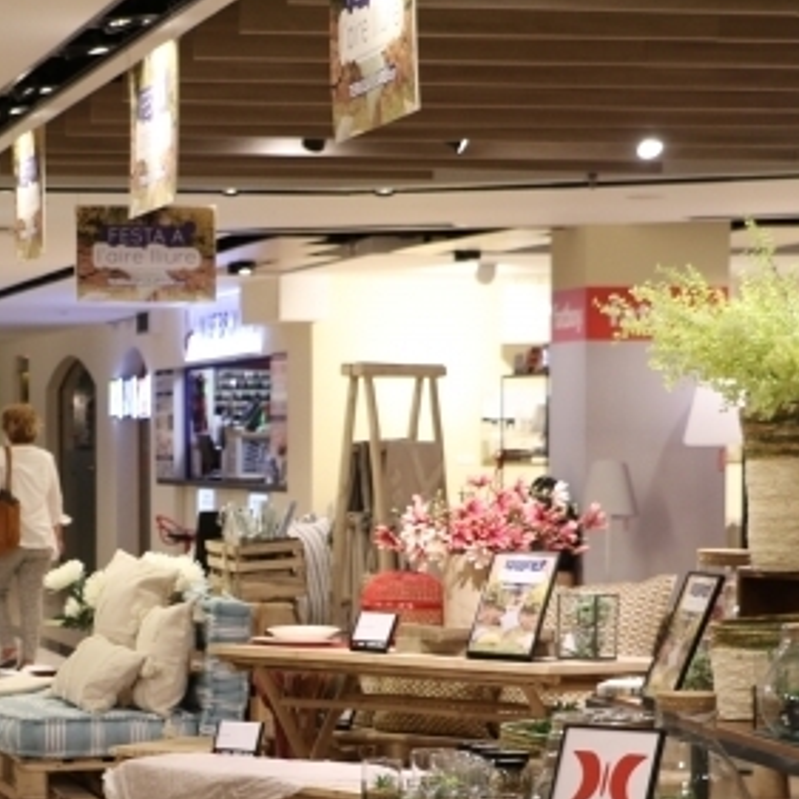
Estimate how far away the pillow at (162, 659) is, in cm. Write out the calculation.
Edge pixels: (170, 604), (162, 715)
Actual span ≈ 38.5 cm
Span in pixels = √((170 − 162)² + (715 − 604)²) = 111 px
Focal length ≈ 2540 px
Depth = focal length × actual span ÷ span in pixels = 2540 × 38.5 ÷ 111 = 881.0 cm
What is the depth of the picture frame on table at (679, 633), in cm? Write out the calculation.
Edge pixels: (705, 569), (649, 697)
Actual span ≈ 29.4 cm
Span in pixels = √((705 − 649)² + (697 − 569)²) = 140 px
Depth = focal length × actual span ÷ span in pixels = 2540 × 29.4 ÷ 140 = 533.4 cm
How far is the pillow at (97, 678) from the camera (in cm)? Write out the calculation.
Edge pixels: (61, 664), (130, 694)
Actual span ≈ 26.4 cm
Span in pixels = √((130 − 61)² + (694 − 664)²) = 75 px
Depth = focal length × actual span ÷ span in pixels = 2540 × 26.4 ÷ 75 = 894.1 cm
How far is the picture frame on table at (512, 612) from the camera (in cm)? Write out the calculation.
Edge pixels: (527, 552), (498, 658)
Actual span ≈ 34.0 cm
Span in pixels = √((527 − 498)² + (658 − 552)²) = 110 px
Depth = focal length × actual span ÷ span in pixels = 2540 × 34.0 ÷ 110 = 785.1 cm
